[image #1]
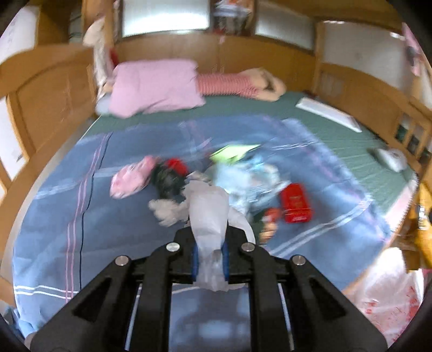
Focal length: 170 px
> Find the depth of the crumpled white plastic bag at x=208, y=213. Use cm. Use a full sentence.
The distance between the camera and the crumpled white plastic bag at x=208, y=213 comes out to 9.6 cm.
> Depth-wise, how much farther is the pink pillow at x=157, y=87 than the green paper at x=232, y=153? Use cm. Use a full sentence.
The range offset of the pink pillow at x=157, y=87 beyond the green paper at x=232, y=153 is 37.7 cm.
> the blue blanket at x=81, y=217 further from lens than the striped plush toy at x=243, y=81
No.
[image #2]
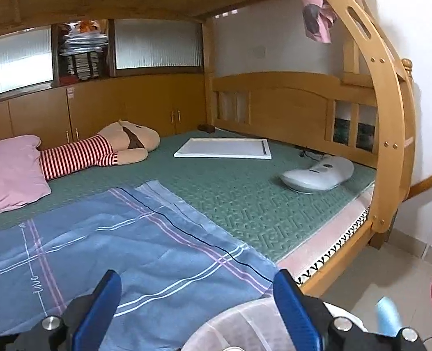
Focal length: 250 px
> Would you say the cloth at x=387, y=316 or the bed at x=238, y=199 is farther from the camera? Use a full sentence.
In this photo, of the cloth at x=387, y=316 and the bed at x=238, y=199, the more distant one is the bed.
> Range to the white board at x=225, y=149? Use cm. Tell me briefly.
The white board at x=225, y=149 sits 140.0 cm from the camera.
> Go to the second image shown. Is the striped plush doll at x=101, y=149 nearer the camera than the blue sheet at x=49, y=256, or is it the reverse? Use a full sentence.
From the camera's viewpoint, the closer of the striped plush doll at x=101, y=149 and the blue sheet at x=49, y=256 is the blue sheet.
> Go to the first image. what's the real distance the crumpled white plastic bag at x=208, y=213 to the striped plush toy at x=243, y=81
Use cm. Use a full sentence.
The Euclidean distance from the crumpled white plastic bag at x=208, y=213 to the striped plush toy at x=243, y=81 measures 110.6 cm.
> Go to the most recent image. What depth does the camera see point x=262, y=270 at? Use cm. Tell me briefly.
Point x=262, y=270 lies at roughly 48.2 cm from the camera.
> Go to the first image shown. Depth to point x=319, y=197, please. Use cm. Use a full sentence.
From where the picture was taken, point x=319, y=197 is about 33.3 cm away.
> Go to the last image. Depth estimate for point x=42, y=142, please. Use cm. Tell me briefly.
Point x=42, y=142 appears at a camera distance of 127.5 cm.
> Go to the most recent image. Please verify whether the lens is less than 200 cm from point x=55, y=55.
Yes.
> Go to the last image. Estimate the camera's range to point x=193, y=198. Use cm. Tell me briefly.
The camera sees point x=193, y=198 at a depth of 82.4 cm.
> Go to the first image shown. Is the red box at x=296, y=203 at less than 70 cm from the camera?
Yes.
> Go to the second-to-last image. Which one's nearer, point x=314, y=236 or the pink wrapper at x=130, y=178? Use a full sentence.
For point x=314, y=236 versus the pink wrapper at x=130, y=178, closer to the camera is point x=314, y=236.
